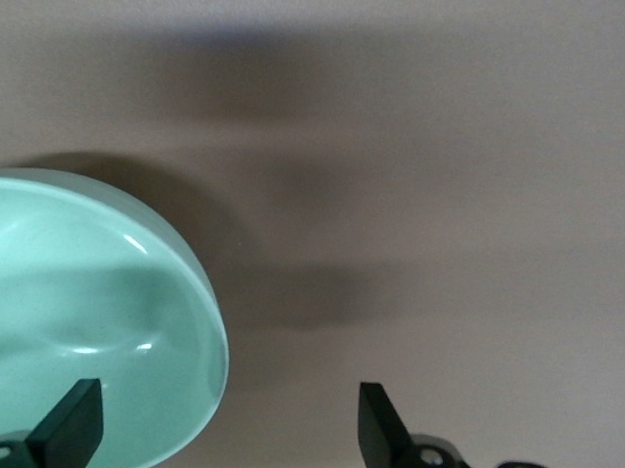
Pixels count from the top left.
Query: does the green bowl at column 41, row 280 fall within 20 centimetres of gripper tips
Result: yes
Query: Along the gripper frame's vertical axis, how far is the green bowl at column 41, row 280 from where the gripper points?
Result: 3.6 centimetres up
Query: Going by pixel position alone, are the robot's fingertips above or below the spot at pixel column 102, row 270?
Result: below
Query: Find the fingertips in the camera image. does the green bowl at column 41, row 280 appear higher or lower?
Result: higher
